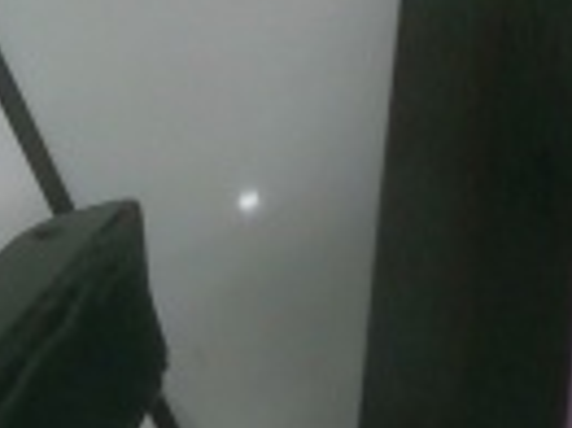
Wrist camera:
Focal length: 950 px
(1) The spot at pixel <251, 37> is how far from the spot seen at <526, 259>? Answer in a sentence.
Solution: That's roughly 6.4 centimeters.
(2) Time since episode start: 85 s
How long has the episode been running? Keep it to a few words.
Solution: 85 s
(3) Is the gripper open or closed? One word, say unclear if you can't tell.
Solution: Unclear
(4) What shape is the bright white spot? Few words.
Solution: Small and roughly round
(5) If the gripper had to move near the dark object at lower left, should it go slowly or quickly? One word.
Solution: Slowly
